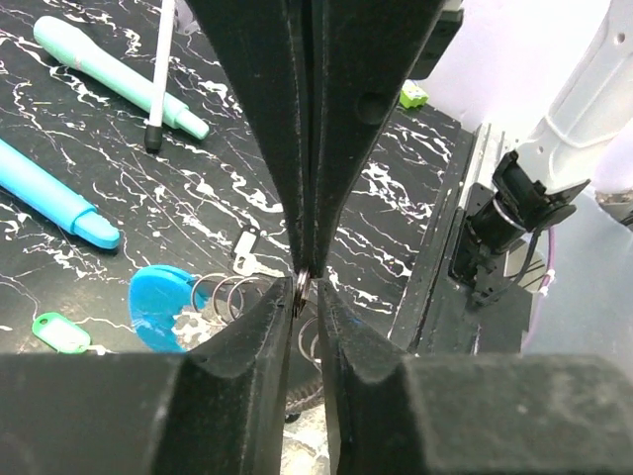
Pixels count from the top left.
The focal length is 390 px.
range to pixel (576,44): 58 centimetres
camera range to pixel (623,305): 55 centimetres
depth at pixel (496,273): 49 centimetres
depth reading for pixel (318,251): 14 centimetres
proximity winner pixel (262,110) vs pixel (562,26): pixel (262,110)
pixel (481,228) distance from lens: 51 centimetres
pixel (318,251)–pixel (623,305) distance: 62 centimetres
